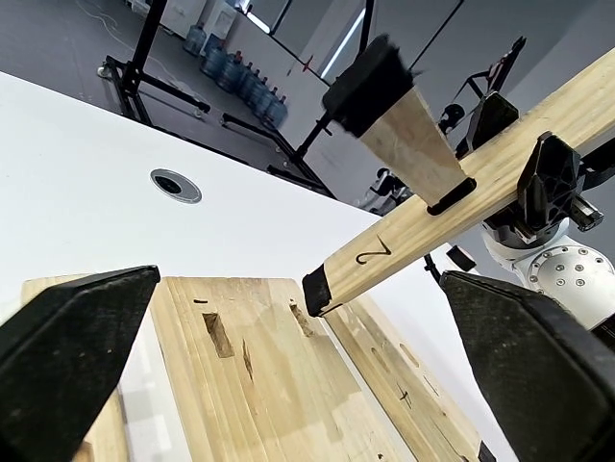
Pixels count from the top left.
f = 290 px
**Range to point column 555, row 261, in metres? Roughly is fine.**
0.26 m

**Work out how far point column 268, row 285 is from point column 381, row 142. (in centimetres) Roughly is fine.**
18 cm

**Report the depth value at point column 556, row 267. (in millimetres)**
256 mm

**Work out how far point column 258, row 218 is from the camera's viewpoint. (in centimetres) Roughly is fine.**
41 cm

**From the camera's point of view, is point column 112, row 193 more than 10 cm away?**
yes

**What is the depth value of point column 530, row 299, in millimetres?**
63 mm

